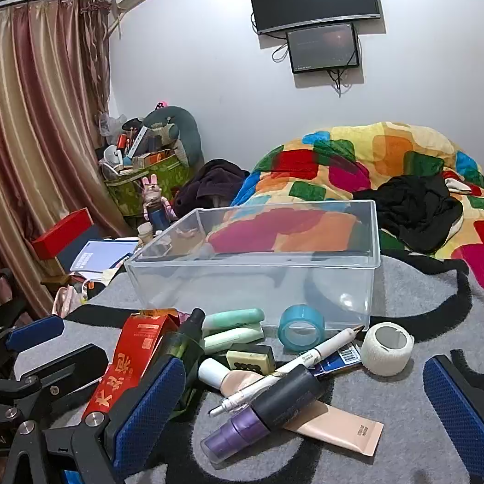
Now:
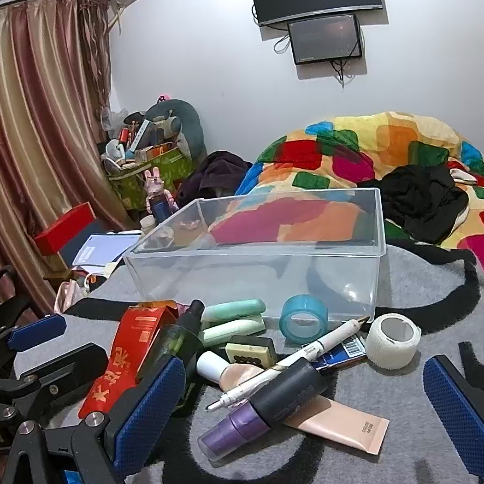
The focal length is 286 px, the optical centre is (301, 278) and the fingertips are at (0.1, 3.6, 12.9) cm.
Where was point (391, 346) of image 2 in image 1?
[385, 353]
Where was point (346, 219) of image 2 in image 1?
[342, 229]
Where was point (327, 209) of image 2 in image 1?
[324, 219]
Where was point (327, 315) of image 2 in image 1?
[323, 323]
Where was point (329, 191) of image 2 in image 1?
[325, 202]
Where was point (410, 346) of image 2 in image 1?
[403, 354]
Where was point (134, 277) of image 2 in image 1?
[135, 285]
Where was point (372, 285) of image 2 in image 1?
[367, 294]
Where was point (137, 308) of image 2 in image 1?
[138, 316]
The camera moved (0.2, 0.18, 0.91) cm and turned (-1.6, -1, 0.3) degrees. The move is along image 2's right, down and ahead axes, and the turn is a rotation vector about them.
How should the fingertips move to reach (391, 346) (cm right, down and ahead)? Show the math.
Match in image 1: (385, 353)
Lens distortion: small
With the camera's turn undone = (385, 353) rotated by (1.6, 1, -0.3) degrees = (390, 344)
Disparity in y = 344 - 346 = -2 px, too small to triangulate
Depth ~ 18.6 cm
Right of the camera ~ 6.2 cm
Down from the camera ~ 4.6 cm
Offset = (right, down, depth) - fingertips = (6.2, 4.6, 18.6) - (0.1, 3.6, 12.9) = (6.1, 1.0, 5.7) cm
Between the fingers? no
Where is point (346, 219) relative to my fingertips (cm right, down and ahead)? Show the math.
Match in image 1: (342, 229)
Lens distortion: small
With the camera's turn undone = (342, 229) rotated by (1.6, 1, -0.3) degrees = (347, 220)
Disparity in x = 347 - 346 = 1 px, too small to triangulate
Depth ~ 35.2 cm
Right of the camera ~ 5.6 cm
Down from the camera ~ -7.5 cm
Offset = (right, down, depth) - fingertips = (5.6, -7.5, 35.2) - (0.1, 3.6, 12.9) = (5.5, -11.1, 22.3) cm
Between the fingers? no
